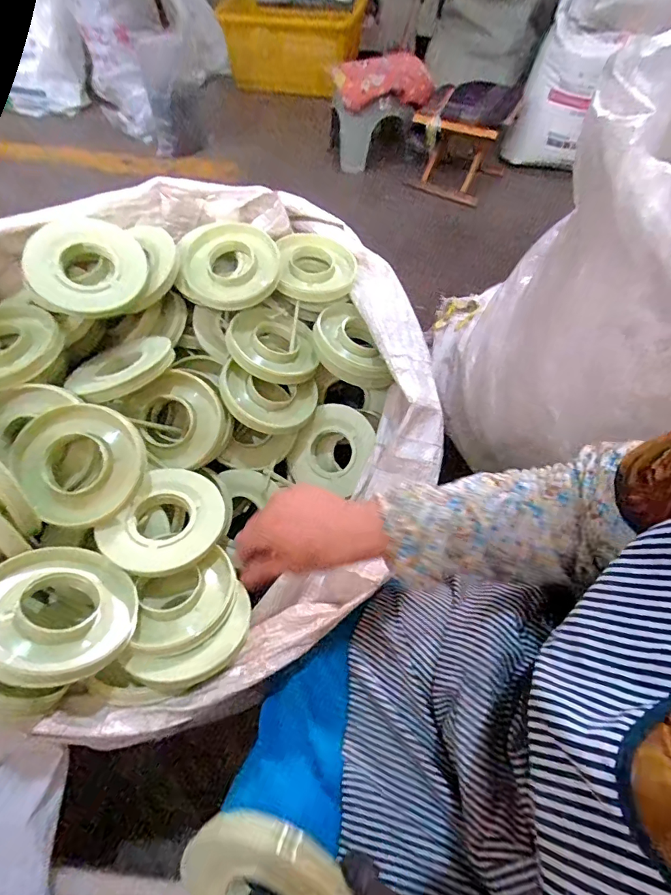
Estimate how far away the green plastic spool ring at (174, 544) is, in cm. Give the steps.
Opposite edges: (209, 480), (123, 570)
Actual size ≈ 13.6 cm
Apparent size = √((209 - 123)² + (570 - 480)²) = 124 px
Focal length ≈ 440 px
Depth = focal length × actual size / apparent size = 440 × 13.6 / 124 = 48.3 cm
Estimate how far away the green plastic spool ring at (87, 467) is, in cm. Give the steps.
Opposite edges: (8, 466), (147, 466)
Actual size ≈ 14.7 cm
Apparent size = 147 - 8 = 139 px
Depth = focal length × actual size / apparent size = 440 × 14.7 / 139 = 46.5 cm
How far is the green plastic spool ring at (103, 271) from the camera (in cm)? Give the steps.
Opposite edges: (21, 267), (148, 267)
Actual size ≈ 15.4 cm
Apparent size = 148 - 21 = 127 px
Depth = focal length × actual size / apparent size = 440 × 15.4 / 127 = 53.4 cm
